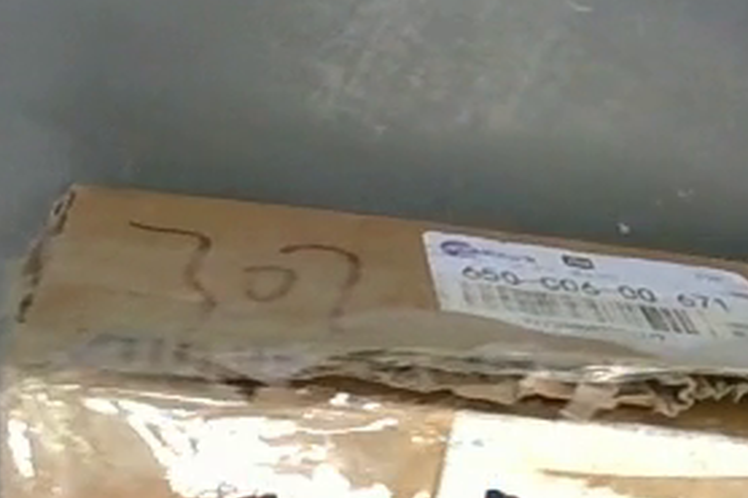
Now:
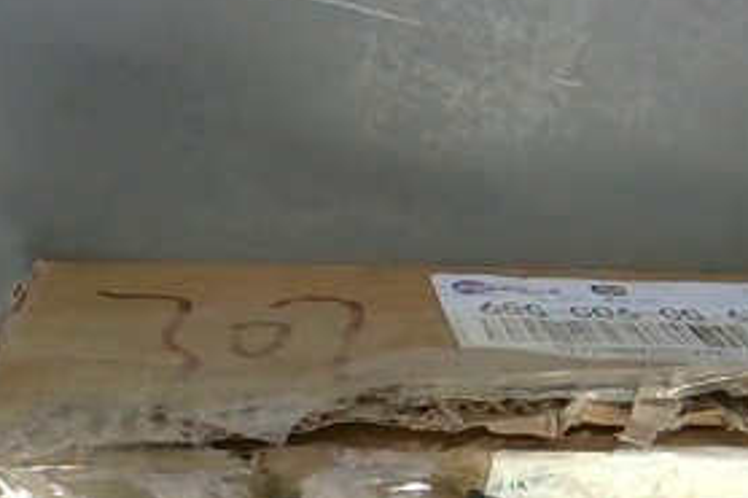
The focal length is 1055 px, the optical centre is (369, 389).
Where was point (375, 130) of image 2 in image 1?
[415, 32]
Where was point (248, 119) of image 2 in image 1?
[310, 12]
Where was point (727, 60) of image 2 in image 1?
[711, 2]
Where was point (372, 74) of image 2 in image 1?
out of view
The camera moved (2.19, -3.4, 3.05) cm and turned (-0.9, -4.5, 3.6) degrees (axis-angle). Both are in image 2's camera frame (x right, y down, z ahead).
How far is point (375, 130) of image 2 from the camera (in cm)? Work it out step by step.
In image 1: (415, 32)
Lens distortion: small
Corrected for the turn = (415, 32) rotated by (0.9, 4.5, -3.6) degrees = (476, 6)
Shift in y = 6 − 130 = -124 px
Pixels from centre = 6 − 389 = -383 px
Depth = (focal length × move down − pixels from centre × move ahead) ÷ shift = (1055 × (-3.4) − (-383) × 3.05) ÷ (-124) = (-3587 − (-1168.15)) ÷ (-124) = -2418.85 ÷ (-124) = 19.5 cm
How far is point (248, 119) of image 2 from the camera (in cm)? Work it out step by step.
In image 1: (310, 12)
Lens distortion: small
Corrected for the turn = (310, 12) rotated by (0.9, 4.5, -3.6) degrees = (369, -4)
Shift in y = -4 − 119 = -123 px
Pixels from centre = -4 − 389 = -393 px
Depth = (focal length × move down − pixels from centre × move ahead) ÷ shift = (1055 × (-3.4) − (-393) × 3.05) ÷ (-123) = (-3587 − (-1198.65)) ÷ (-123) = -2388.35 ÷ (-123) = 19.4 cm
